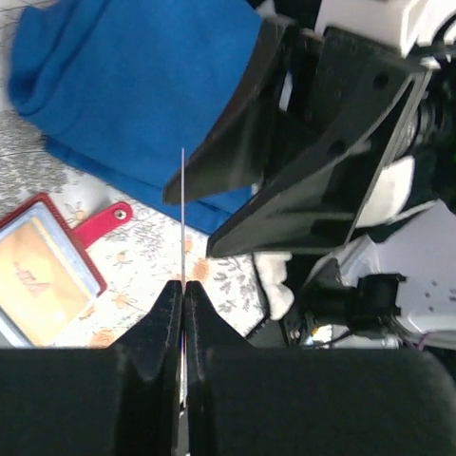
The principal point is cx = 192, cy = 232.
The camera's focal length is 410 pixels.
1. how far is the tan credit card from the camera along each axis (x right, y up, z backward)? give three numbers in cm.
(-12.6, -3.0, -30.5)
